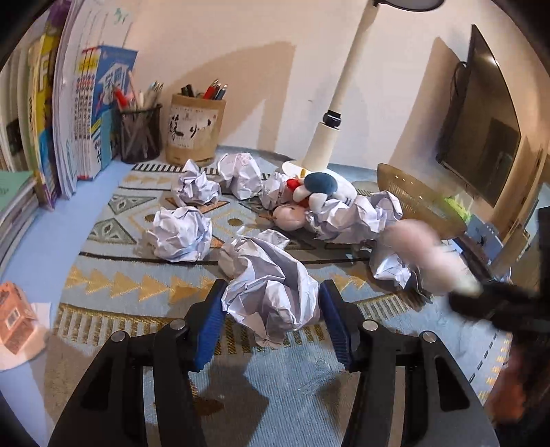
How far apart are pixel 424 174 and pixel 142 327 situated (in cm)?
82.6

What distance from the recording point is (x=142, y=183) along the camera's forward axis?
0.26 m

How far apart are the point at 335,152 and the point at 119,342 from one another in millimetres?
521

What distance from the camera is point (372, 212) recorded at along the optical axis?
185 millimetres

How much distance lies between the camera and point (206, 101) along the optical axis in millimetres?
265

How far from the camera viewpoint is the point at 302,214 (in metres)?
0.23

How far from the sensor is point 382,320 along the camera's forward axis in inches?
7.12

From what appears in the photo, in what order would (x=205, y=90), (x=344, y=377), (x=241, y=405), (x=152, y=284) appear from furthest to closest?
(x=205, y=90) > (x=152, y=284) > (x=344, y=377) > (x=241, y=405)

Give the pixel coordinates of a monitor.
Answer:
[481, 131]

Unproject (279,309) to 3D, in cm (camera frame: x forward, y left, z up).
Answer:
(9.3, -0.3, -3.7)

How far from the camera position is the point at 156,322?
12.7 cm

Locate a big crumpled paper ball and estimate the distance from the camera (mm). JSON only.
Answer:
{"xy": [265, 272], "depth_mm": 110}

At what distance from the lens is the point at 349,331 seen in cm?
7.1

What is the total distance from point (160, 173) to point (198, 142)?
3.10 inches

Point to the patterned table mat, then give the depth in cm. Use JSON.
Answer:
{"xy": [144, 285], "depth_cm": 14.7}

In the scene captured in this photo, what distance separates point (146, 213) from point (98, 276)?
0.10 metres

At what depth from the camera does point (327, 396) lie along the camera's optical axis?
0.373 ft

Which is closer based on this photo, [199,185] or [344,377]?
[344,377]

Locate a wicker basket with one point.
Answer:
(419, 203)

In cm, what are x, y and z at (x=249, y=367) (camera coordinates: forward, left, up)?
(12.3, 1.6, -9.5)

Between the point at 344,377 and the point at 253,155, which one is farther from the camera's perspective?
the point at 253,155
